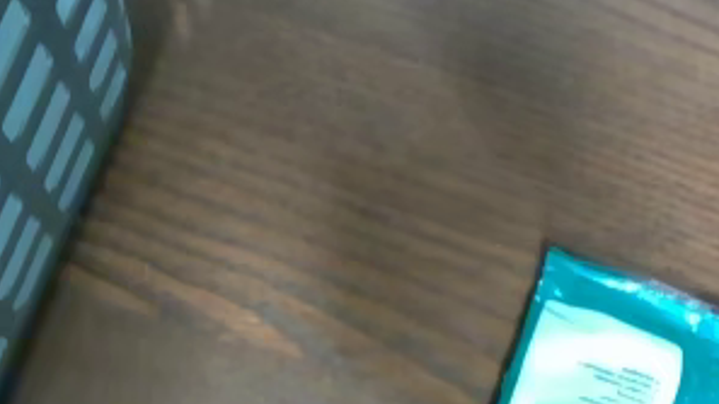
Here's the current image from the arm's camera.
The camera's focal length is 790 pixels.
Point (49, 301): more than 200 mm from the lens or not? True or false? true
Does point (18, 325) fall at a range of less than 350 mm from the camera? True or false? true
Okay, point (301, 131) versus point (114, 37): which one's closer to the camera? point (114, 37)
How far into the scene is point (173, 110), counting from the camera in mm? 344 mm
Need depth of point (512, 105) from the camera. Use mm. 352 mm
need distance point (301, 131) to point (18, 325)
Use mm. 136 mm
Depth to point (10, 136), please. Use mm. 211 mm
